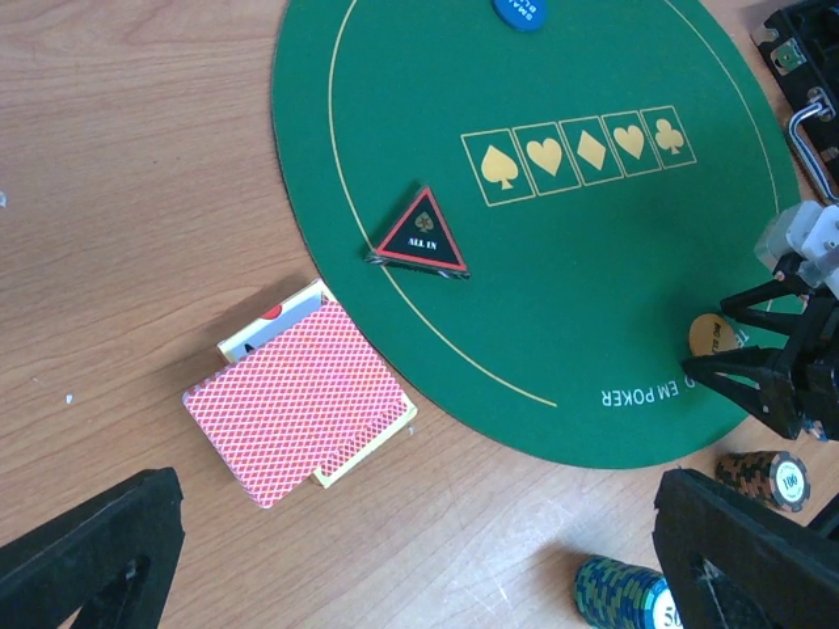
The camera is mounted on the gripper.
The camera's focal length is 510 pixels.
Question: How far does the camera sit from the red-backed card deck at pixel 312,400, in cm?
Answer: It's roughly 25.5cm from the lens.

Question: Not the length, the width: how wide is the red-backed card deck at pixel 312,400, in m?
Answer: It measures about 0.090m.

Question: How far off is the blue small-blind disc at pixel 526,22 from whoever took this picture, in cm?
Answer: Maybe 40.4cm.

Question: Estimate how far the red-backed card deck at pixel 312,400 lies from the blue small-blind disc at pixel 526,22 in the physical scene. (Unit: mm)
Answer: Best guess: 342mm.

